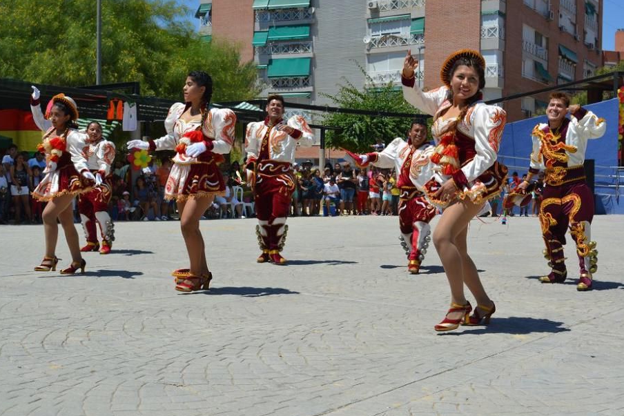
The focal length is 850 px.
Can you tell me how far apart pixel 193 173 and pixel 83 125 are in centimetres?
1793

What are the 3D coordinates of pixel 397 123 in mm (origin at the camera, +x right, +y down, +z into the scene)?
(4696, -4639, 46206)

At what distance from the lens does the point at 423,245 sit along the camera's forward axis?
9.99 m

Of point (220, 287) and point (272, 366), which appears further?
point (220, 287)

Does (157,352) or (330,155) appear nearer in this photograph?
(157,352)

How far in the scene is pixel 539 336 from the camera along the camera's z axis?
233 inches

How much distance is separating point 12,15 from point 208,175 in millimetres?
32422

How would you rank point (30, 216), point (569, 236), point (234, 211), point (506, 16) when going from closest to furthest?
point (569, 236), point (30, 216), point (234, 211), point (506, 16)

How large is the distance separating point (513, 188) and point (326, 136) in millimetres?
40620

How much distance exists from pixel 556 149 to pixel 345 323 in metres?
3.64

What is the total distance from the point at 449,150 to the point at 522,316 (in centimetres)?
166

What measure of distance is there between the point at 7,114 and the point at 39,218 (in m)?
4.81

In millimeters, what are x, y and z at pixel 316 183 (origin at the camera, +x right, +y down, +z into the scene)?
(156, -837, 29349)

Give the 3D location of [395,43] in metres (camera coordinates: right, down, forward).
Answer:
(5.42, -10.70, 55.10)

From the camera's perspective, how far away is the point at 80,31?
36131 mm

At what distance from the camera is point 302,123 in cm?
1109

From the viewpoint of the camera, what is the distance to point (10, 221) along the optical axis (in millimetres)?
20740

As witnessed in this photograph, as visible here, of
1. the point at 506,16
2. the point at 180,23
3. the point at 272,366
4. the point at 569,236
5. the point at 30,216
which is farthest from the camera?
the point at 506,16

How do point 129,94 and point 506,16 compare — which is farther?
point 506,16

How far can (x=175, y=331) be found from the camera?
5.98 meters

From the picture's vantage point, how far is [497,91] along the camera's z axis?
5236 cm

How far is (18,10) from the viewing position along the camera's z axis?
3693 cm

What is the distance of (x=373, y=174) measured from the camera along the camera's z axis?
3082 cm
